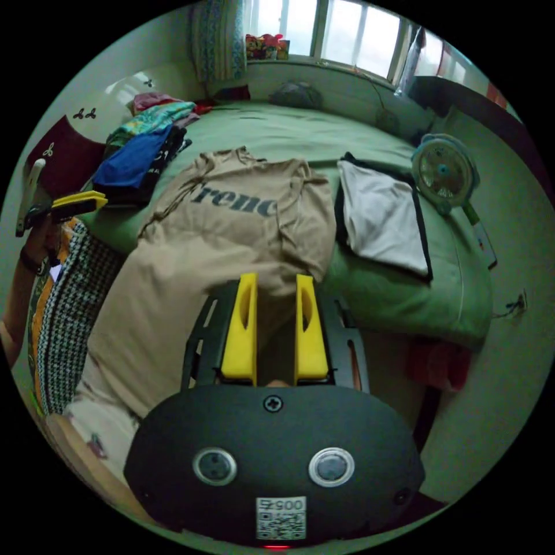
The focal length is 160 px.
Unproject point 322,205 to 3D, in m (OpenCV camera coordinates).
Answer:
(0.102, -0.178, 0.350)

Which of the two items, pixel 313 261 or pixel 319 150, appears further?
pixel 319 150

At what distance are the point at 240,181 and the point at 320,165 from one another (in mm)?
254

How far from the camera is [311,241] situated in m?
0.317

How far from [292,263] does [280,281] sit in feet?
0.149

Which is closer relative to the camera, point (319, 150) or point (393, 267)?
point (393, 267)

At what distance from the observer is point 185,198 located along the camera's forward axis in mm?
374

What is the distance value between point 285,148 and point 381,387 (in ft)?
3.905

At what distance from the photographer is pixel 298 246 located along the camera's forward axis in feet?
1.027

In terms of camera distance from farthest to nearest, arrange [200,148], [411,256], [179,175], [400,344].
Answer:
[400,344] > [200,148] > [179,175] > [411,256]

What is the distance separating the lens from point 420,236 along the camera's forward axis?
12.81 inches

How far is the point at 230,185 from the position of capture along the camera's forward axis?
39.4cm

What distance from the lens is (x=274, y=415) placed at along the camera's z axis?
0.041 m

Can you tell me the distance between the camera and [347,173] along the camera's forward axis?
0.351 meters

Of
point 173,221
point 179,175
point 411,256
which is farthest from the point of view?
point 179,175

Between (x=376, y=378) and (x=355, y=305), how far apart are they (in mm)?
678

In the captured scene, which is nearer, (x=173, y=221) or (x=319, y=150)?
(x=173, y=221)

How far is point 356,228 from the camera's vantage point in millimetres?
285

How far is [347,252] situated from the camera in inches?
12.35

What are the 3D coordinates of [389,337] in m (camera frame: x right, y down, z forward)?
(0.610, 0.313, 0.739)

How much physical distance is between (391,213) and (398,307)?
23.3cm

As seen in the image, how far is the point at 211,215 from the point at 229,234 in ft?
0.261

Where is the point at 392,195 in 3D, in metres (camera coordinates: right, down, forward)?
(0.315, -0.238, 0.345)
